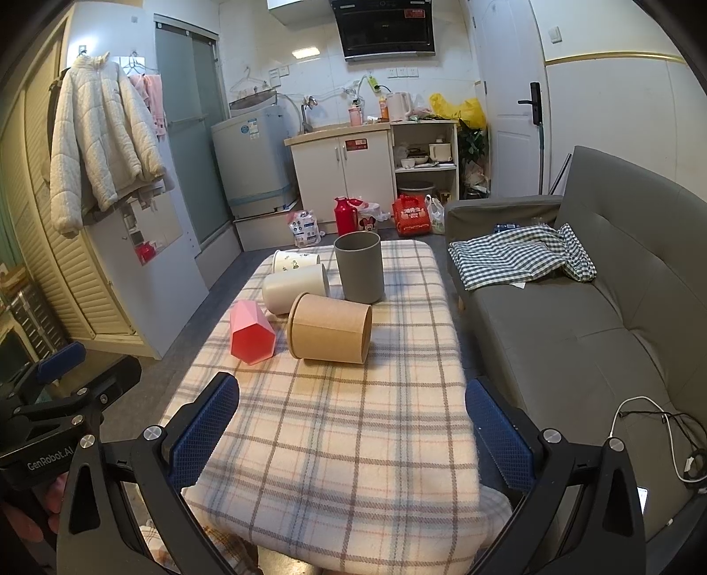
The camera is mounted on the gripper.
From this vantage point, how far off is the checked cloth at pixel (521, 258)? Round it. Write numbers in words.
seventy-nine centimetres
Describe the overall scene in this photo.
A small living space opens onto a kitchen area with a white cabinet, a range hood and a washing machine. In the middle is a table draped in plaid fabric with several containers on it, and a sofa stands to the right. A light-coloured puffer jacket hangs on the left, and a gripper's two jaws reach in from the bottom.
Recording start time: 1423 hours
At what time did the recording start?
The recording started at 1423 hours.
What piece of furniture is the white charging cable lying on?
The sofa
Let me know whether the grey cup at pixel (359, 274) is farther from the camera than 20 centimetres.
yes
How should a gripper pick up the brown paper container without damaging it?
Grip its sides gently to avoid crushing it
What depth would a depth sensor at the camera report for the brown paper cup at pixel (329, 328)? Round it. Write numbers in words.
thirty-one centimetres
